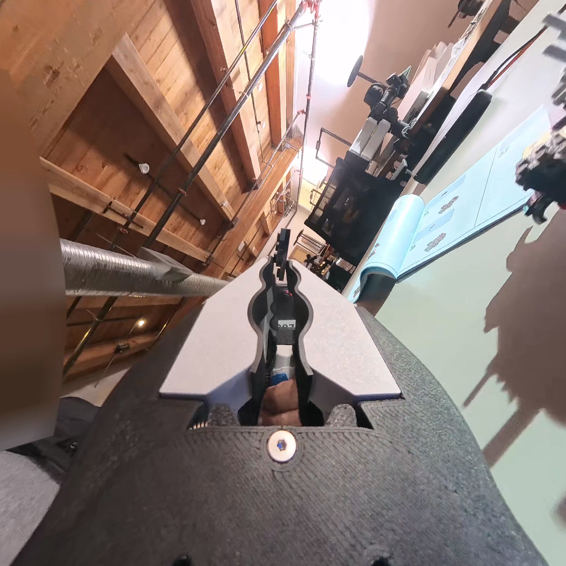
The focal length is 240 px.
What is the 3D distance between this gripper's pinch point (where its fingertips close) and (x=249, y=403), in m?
0.132

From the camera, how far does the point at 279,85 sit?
13.889ft

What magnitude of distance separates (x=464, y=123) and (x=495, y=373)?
400 millimetres

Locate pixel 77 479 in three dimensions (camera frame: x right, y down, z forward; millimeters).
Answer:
(-41, 40, 48)

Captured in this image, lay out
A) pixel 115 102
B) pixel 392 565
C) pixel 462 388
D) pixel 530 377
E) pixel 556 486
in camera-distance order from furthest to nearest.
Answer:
1. pixel 115 102
2. pixel 462 388
3. pixel 530 377
4. pixel 556 486
5. pixel 392 565

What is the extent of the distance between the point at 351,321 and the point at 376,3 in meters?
4.880

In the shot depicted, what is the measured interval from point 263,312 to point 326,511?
0.248 feet

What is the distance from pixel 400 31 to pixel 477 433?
490.3 cm

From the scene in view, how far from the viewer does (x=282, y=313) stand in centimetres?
30.3

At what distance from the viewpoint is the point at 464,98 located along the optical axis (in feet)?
1.611

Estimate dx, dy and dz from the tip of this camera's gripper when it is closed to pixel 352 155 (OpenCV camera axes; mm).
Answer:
(337, -604, 999)

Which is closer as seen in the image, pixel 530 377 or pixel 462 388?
pixel 530 377

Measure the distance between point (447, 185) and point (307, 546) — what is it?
373 mm

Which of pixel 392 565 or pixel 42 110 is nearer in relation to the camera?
pixel 392 565

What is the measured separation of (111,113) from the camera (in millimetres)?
2424

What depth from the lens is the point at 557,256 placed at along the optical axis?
0.116 meters

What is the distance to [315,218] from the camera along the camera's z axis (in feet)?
4.964

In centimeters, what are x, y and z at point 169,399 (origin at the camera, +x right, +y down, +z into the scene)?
(-3.0, 3.1, 6.3)

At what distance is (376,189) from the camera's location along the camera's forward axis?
1.264m

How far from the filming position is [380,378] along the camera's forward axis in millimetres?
69

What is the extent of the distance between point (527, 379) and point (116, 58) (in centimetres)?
300.9

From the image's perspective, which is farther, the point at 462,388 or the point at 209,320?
the point at 462,388

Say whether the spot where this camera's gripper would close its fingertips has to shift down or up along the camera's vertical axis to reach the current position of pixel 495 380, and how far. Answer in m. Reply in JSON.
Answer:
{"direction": "down", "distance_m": 0.060}

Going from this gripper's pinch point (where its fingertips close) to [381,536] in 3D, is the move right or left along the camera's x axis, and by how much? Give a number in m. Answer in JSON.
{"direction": "right", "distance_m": 0.018}

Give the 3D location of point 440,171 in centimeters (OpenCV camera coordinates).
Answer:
(24.3, -17.2, 36.6)

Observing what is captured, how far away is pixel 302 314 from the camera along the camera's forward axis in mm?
102

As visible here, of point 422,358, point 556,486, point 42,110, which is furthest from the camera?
point 42,110
